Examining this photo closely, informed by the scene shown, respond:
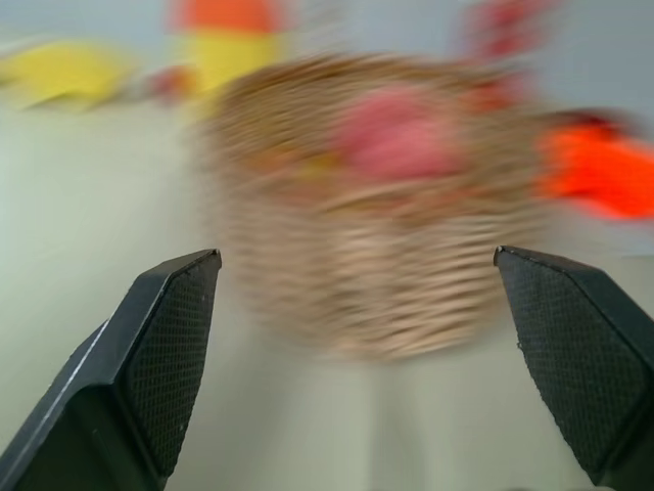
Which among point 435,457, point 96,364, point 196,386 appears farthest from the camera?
point 435,457

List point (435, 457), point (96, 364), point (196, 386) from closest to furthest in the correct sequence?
point (96, 364), point (196, 386), point (435, 457)

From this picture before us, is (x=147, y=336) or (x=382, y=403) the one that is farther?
(x=382, y=403)

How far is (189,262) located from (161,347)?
0.021 meters

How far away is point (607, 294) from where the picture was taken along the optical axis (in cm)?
6.9

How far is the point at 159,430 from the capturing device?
0.215ft

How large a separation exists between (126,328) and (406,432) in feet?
0.474

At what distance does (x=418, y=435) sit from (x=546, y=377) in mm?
106

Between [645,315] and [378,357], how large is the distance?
5.41 inches

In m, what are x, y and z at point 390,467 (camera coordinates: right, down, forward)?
(0.028, 0.089, 0.160)

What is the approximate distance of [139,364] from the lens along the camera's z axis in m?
0.061

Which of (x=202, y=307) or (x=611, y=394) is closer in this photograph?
(x=611, y=394)

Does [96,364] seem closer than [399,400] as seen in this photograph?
Yes

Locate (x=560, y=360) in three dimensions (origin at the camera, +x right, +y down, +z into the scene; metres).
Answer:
(0.045, 0.022, 0.075)

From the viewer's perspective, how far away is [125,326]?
0.063 meters

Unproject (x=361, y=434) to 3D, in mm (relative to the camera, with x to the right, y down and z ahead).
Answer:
(17, 81, 171)

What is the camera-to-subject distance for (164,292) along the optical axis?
0.229 feet

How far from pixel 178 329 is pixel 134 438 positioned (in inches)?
0.76

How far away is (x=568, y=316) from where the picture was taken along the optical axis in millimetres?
73

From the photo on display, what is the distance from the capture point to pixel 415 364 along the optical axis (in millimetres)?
191

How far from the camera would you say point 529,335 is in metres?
0.087

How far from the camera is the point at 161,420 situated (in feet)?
0.218
